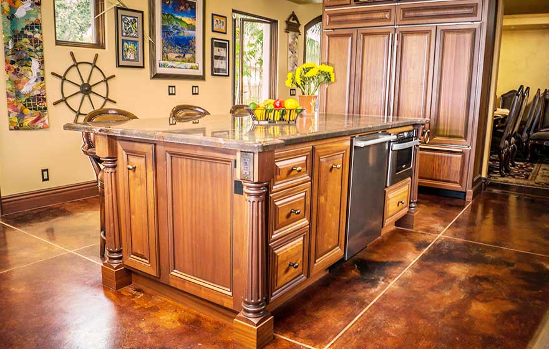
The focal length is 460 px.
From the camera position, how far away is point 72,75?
425cm

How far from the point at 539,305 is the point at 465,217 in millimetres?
1744

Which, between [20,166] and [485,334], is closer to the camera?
[485,334]

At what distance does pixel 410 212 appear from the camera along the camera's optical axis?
12.2ft

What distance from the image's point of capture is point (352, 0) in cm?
496

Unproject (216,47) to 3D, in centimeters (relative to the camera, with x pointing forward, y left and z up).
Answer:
(573, 73, 159)

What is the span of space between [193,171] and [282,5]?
220 inches

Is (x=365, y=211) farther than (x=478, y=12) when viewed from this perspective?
No

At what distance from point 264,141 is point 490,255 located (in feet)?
6.95

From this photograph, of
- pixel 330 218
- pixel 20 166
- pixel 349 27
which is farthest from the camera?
pixel 349 27

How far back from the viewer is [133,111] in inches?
192

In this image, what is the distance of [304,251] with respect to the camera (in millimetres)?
2301

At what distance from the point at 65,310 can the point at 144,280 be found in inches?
16.3

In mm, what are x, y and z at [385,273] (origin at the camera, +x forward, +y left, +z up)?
(2791, -676, -604)

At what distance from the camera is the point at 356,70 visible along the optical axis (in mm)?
5051

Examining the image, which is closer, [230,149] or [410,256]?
[230,149]

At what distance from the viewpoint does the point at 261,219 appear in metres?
1.90

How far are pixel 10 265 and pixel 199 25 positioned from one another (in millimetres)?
3597

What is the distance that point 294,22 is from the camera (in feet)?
23.9

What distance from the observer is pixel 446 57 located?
4551 millimetres

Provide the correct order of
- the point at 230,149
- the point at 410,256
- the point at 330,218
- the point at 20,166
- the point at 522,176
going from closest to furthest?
1. the point at 230,149
2. the point at 330,218
3. the point at 410,256
4. the point at 20,166
5. the point at 522,176

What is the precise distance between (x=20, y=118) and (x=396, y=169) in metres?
3.17

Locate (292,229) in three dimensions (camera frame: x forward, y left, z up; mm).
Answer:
(2160, -87, -261)
